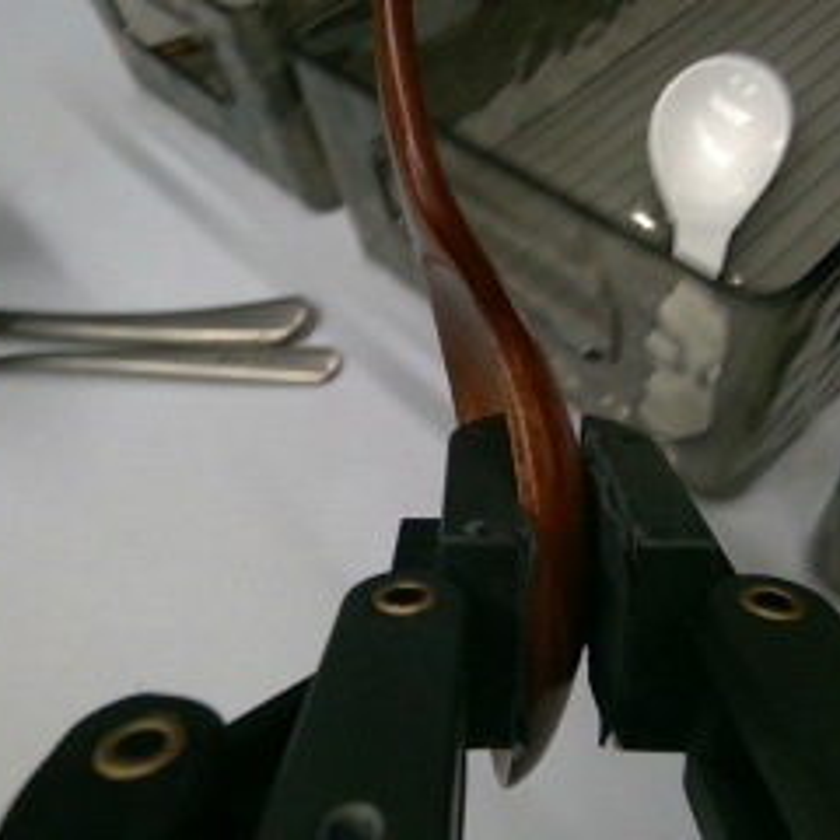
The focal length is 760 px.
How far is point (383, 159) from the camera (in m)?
0.194
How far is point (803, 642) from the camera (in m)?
0.062
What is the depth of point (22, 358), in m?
0.253
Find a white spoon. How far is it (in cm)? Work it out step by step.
Position in the image: (722, 110)
Opposite edges: (653, 127), (769, 185)
Apparent span = √((769 − 653)² + (185 − 127)²) = 130 px
Actual span ≈ 4.2 cm
Depth = focal length × actual span ÷ apparent span = 760 × 4.2 ÷ 130 = 24.6 cm
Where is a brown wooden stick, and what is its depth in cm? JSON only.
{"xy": [502, 383], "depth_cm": 9.2}
